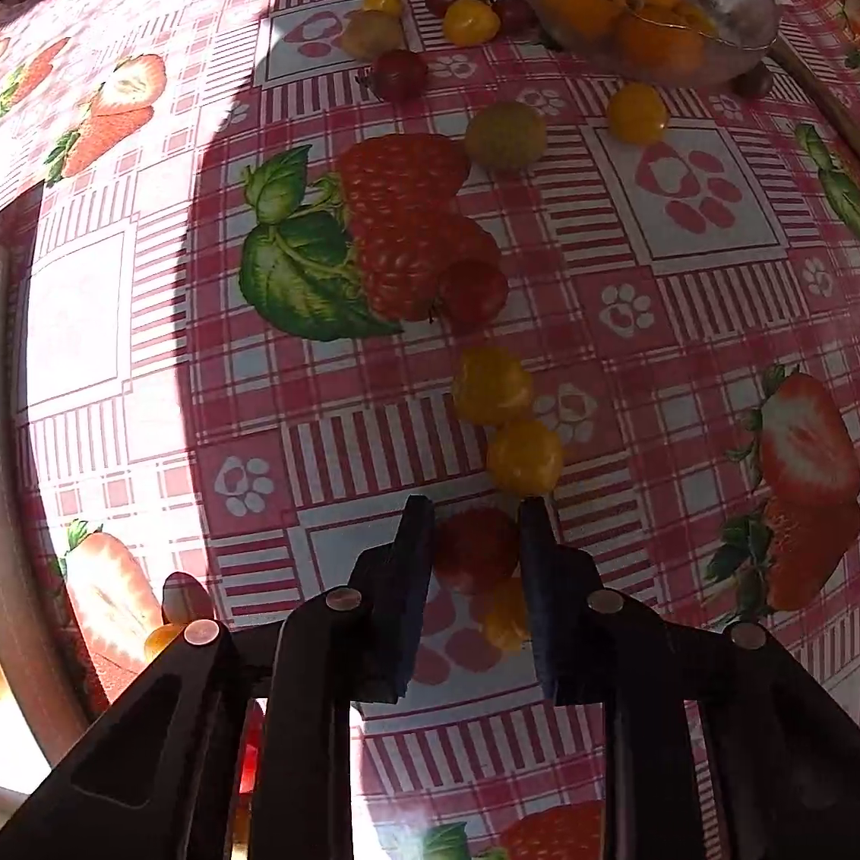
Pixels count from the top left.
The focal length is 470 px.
Down or up: in the picture, where is the red cherry tomato at pixel x=473, y=289 compared with the yellow tomato at pixel x=524, y=453?
Answer: Up
Where is the yellow tomato at pixel x=524, y=453 vertically in the frame compared to the tan fruit at pixel x=507, y=134, up or down?
Answer: Down
Quick check: is the red cherry tomato at pixel x=473, y=289 narrow enough for fingers that open to 0.8 centimeters? Reply YES or NO.
Answer: NO
